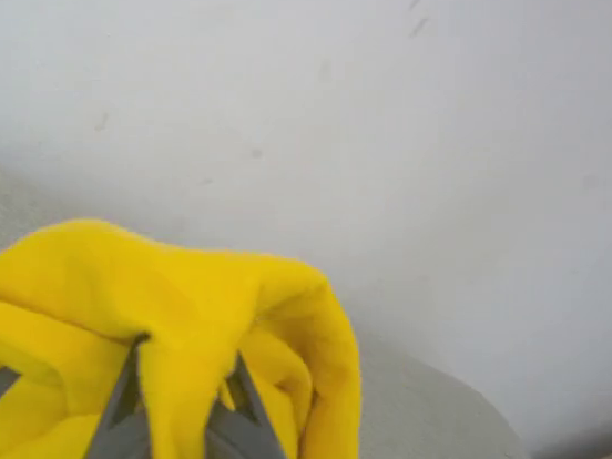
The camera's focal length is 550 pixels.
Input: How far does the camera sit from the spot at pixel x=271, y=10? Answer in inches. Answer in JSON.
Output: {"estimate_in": 16.0}
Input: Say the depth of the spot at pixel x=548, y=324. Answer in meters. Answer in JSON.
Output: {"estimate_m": 0.778}
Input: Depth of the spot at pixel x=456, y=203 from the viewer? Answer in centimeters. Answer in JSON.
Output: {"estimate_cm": 58.6}
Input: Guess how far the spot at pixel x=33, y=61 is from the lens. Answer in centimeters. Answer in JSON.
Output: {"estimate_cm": 39.3}
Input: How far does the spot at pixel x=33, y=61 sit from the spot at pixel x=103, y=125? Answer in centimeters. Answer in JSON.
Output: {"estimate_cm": 7.5}
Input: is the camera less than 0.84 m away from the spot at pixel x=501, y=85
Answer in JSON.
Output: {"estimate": true}
